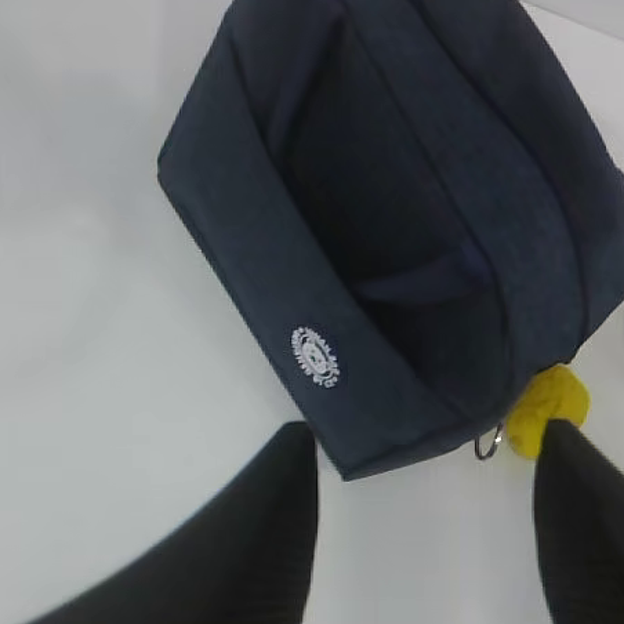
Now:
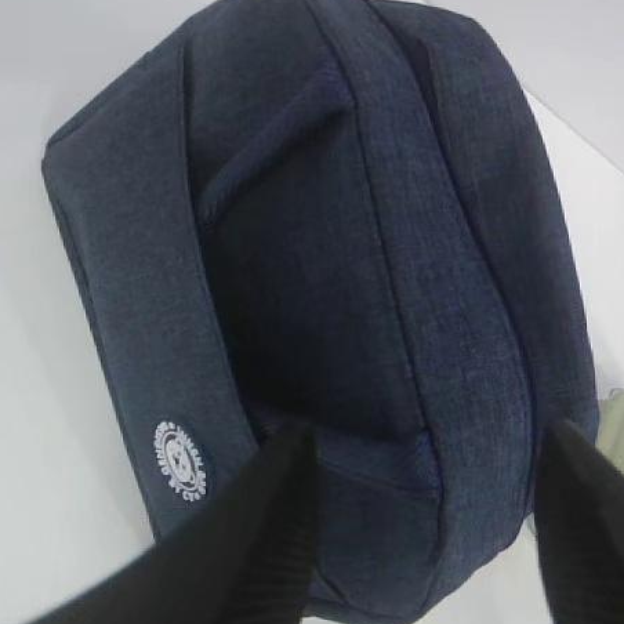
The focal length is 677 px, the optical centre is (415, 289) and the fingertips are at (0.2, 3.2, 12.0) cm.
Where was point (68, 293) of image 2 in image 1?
[203, 272]
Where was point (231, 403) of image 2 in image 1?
[335, 286]
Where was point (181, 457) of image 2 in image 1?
[315, 353]
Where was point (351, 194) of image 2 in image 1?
[366, 81]
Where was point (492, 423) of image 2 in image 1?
[526, 223]
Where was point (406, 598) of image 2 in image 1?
[498, 382]
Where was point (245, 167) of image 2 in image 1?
[292, 101]
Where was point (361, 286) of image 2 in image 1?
[393, 147]
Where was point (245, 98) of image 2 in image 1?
[277, 48]
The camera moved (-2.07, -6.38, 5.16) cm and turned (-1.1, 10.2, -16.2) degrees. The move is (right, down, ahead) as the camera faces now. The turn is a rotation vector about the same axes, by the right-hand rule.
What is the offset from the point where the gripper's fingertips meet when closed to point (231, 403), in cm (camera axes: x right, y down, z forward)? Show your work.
In image 1: (335, 286)
Lens distortion: small
With the camera's turn undone = (335, 286) rotated by (1.1, -10.2, 16.2) degrees = (216, 232)
Parallax in y = 232 − 403 = -171 px
Pixels from centre = 232 − 289 = -57 px
Depth = (focal length × move down − pixels from centre × move ahead) / parallax = (677 × (-6.38) − (-57) × 5.16) / (-171) = (-4319.26 − (-294.12)) / (-171) = -4025.14 / (-171) = 23.5 cm
Right of the camera = (x − centre x) × depth / focal length = (231 − 415) × 23.5 / 677 = -6.4 cm
Down from the camera = (y − centre y) × depth / focal length = (403 − 289) × 23.5 / 677 = 4.0 cm
From the fingertips = (right, down, depth) − fingertips = (-6.4, 4.0, 23.5) − (0.2, 3.2, 12.0) = (-6.6, 0.8, 11.5) cm
Between the fingers? no
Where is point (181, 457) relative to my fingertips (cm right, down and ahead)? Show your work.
In image 1: (315, 353)
Lens distortion: small
With the camera's turn undone = (315, 353) rotated by (1.1, -10.2, 16.2) degrees = (176, 293)
Parallax in y = 293 − 457 = -164 px
Pixels from centre = 293 − 289 = 4 px
Depth = (focal length × move down − pixels from centre × move ahead) / parallax = (677 × (-6.38) − 4 × 5.16) / (-164) = (-4319.26 − 20.64) / (-164) = -4339.9 / (-164) = 26.5 cm
Right of the camera = (x − centre x) × depth / focal length = (181 − 415) × 26.5 / 677 = -9.2 cm
Down from the camera = (y − centre y) × depth / focal length = (457 − 289) × 26.5 / 677 = 6.6 cm
From the fingertips = (right, down, depth) − fingertips = (-9.2, 6.6, 26.5) − (0.2, 3.2, 12.0) = (-9.4, 3.4, 14.5) cm
Between the fingers? no
